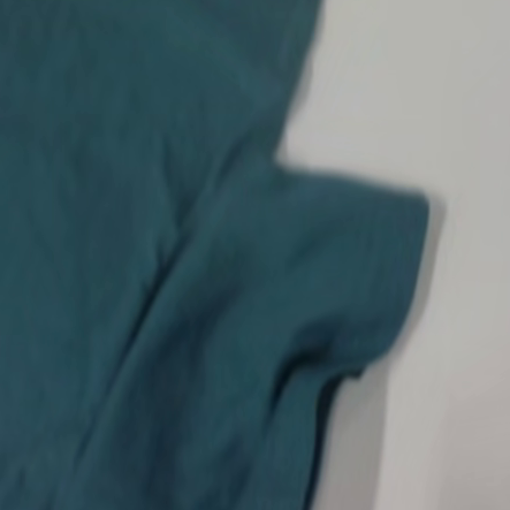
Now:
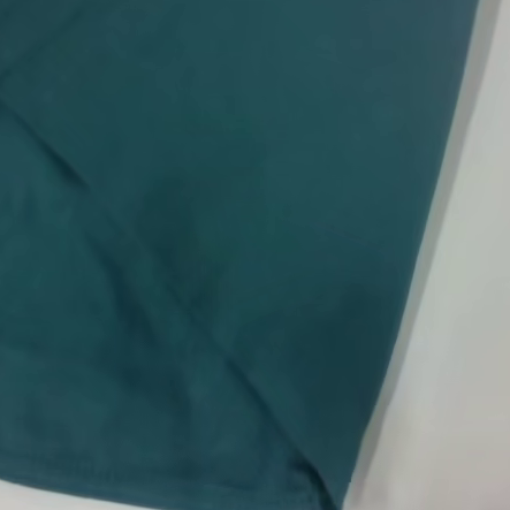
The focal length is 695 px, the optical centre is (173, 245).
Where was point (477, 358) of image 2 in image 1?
out of view
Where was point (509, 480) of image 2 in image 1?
out of view
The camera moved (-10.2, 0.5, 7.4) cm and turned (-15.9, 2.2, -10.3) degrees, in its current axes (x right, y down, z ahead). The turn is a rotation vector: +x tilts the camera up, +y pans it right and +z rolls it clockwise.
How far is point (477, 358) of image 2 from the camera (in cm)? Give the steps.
Same point in image 1: out of view, so can't triangulate
Depth ≈ 21.9 cm
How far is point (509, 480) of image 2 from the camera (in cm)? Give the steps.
Same point in image 1: out of view, so can't triangulate
Depth ≈ 21.3 cm
